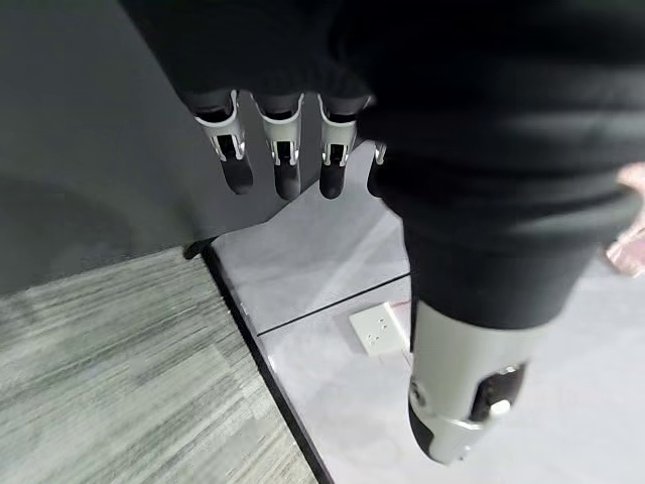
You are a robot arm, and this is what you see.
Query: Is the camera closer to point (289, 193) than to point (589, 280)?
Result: yes
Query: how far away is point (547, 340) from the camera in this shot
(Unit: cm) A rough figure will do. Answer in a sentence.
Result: As far as I can tell, point (547, 340) is 40 cm from the camera.
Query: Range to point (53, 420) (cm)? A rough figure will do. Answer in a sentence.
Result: The estimated depth of point (53, 420) from the camera is 47 cm.
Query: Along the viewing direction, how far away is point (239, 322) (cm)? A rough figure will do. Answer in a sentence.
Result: From the viewpoint of this photo, point (239, 322) is 74 cm away.
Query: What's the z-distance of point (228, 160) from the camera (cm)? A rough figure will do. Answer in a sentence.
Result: As far as I can tell, point (228, 160) is 16 cm from the camera.
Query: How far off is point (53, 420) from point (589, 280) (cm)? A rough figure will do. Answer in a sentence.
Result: Taking depth into account, point (589, 280) and point (53, 420) are 75 cm apart.
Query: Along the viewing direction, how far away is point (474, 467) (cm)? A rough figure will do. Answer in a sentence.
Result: Point (474, 467) sits 51 cm from the camera.
